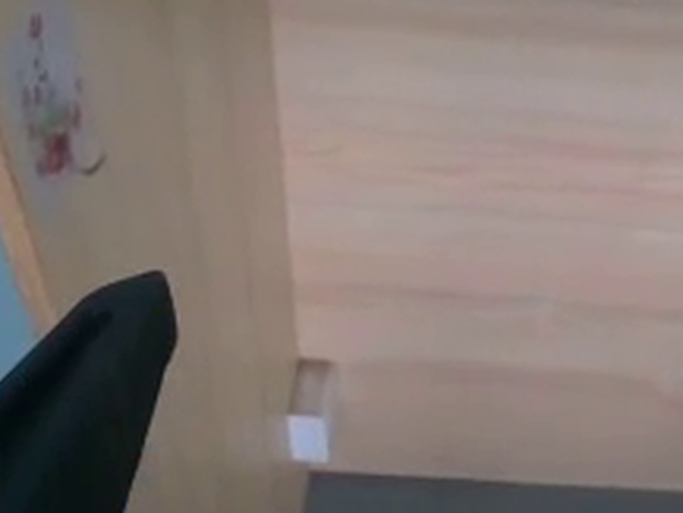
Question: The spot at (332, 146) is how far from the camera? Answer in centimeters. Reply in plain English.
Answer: The range from the camera to the spot at (332, 146) is 101.8 centimeters.

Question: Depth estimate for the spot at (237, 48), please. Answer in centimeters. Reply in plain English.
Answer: The range from the camera to the spot at (237, 48) is 82.7 centimeters.

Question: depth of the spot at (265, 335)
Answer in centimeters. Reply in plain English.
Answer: The distance from the camera to the spot at (265, 335) is 100.8 centimeters.

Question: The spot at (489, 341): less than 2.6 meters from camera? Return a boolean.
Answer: true

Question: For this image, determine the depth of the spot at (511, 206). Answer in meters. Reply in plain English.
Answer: In this image, the depth of the spot at (511, 206) is roughly 1.038 meters.

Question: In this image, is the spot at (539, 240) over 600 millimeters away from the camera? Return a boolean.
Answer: true

